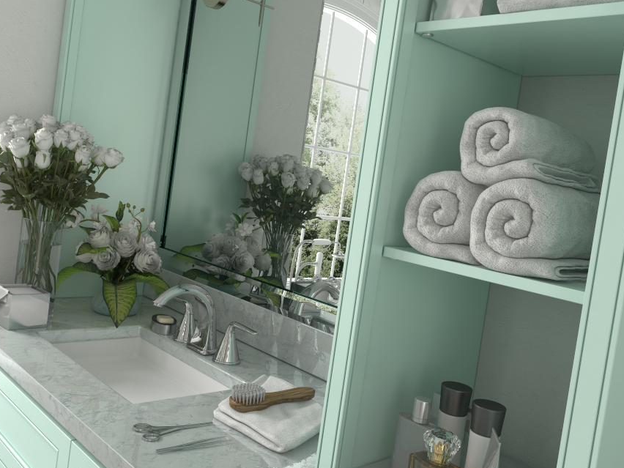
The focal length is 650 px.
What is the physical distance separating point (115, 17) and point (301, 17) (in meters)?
0.77

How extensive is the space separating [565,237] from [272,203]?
1152mm

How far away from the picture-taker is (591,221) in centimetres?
109

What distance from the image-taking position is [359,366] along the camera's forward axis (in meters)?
1.22

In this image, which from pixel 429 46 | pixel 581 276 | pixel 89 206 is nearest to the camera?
pixel 581 276

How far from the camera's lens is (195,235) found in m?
2.36

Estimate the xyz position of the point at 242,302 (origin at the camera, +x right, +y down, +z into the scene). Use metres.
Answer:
(-0.23, 0.22, 2.12)

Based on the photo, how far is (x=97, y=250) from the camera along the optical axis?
6.88ft

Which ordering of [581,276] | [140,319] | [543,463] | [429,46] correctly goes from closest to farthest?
1. [581,276]
2. [429,46]
3. [543,463]
4. [140,319]

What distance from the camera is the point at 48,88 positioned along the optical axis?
2.25 meters

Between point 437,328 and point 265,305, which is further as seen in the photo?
point 265,305

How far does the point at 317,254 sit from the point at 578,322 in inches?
30.3

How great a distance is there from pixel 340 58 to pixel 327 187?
0.37 meters

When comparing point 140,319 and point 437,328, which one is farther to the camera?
point 140,319

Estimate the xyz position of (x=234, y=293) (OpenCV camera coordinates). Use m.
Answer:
(-0.26, 0.20, 2.15)

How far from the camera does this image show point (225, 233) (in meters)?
2.22

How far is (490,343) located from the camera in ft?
4.89

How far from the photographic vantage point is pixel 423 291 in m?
1.33

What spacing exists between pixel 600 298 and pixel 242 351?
51.3 inches

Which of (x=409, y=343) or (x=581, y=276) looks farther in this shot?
(x=409, y=343)

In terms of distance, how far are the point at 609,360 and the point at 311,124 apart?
1.24 meters

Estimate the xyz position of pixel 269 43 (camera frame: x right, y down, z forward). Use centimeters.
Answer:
(-14, -62, 210)

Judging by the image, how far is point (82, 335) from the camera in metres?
2.00
